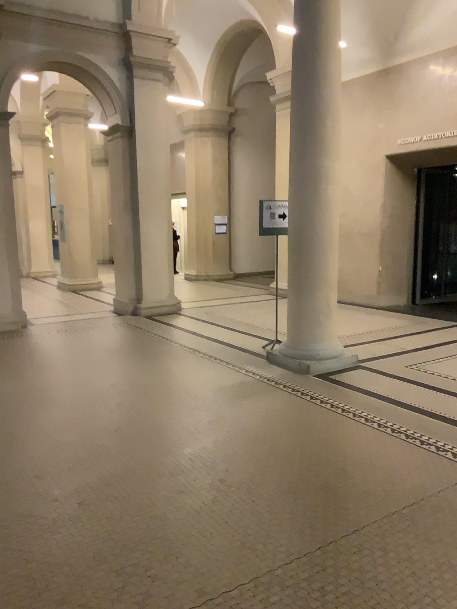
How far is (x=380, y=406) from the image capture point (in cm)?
418

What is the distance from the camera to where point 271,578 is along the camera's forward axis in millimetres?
2195

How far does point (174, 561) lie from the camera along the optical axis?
231 cm

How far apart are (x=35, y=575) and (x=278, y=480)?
139 cm

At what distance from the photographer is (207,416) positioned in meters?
4.01

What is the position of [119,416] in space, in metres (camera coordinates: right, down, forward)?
(-0.86, 0.94, 4.00)

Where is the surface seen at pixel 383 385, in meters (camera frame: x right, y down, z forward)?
(1.45, 0.81, 4.70)

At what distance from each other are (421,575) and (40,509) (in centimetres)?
193

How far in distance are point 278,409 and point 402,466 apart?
3.98 ft

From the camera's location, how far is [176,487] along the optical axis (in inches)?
115

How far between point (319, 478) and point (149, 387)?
2079mm

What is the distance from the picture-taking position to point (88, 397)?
14.4ft

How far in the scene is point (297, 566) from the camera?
2270mm

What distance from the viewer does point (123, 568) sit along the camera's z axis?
89.1 inches

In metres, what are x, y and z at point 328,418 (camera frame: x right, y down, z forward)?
(0.79, 0.94, 3.94)

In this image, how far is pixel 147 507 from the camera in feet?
8.97
